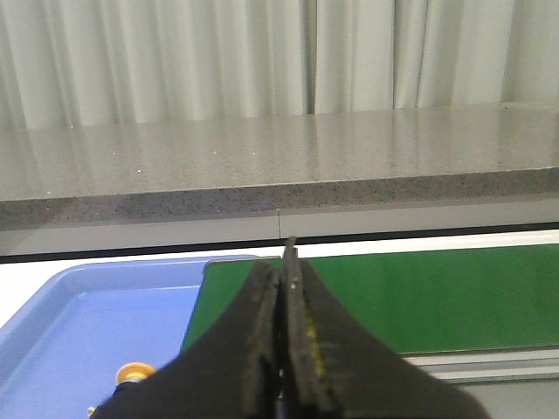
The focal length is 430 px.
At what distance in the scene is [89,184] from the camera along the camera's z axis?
650 mm

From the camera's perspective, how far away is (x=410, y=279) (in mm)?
393

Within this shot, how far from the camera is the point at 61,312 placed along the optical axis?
49.3cm

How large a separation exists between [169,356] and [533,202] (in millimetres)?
520

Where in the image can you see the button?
[136,373]

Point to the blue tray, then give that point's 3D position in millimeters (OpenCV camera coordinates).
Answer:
[79, 323], at (-221, 146, 473)

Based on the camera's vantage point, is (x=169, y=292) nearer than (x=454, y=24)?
Yes

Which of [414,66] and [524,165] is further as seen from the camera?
[414,66]

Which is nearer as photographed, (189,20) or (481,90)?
(189,20)

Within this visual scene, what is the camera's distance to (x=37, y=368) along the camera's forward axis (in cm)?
40.6

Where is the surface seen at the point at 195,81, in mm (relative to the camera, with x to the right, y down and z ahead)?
(-216, -276, 1093)

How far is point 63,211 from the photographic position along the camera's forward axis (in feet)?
1.992

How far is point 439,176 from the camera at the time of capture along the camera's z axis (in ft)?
1.942

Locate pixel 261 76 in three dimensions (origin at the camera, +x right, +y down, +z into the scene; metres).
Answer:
(-0.048, -0.290, 1.094)

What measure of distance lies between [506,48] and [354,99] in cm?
39.5

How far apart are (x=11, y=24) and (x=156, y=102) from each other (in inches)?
14.44

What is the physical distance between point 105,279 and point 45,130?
0.780 m

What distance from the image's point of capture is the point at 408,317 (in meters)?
0.342

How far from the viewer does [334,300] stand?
9.2 cm
